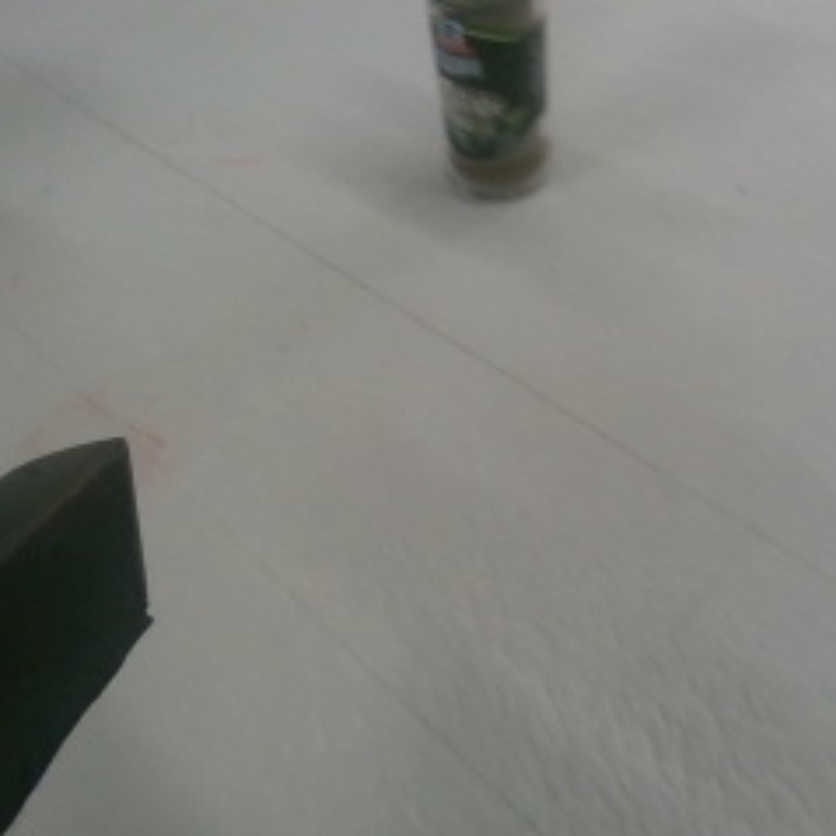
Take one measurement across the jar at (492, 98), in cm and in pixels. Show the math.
Real span ≈ 3.4 cm
Edges: (440, 100), (542, 97)
Span in the image = √((542 - 440)² + (100 - 97)²) = 102 px
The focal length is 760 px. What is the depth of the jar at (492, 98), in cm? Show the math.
Depth = focal length · real span / span in the image = 760 · 3.4 / 102 = 25.3 cm
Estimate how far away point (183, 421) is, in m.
0.243
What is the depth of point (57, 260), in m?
0.295
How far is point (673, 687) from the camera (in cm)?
18.0
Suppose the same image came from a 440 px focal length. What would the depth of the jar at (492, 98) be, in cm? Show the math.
Depth = focal length · real span / span in the image = 440 · 3.4 / 102 = 14.7 cm
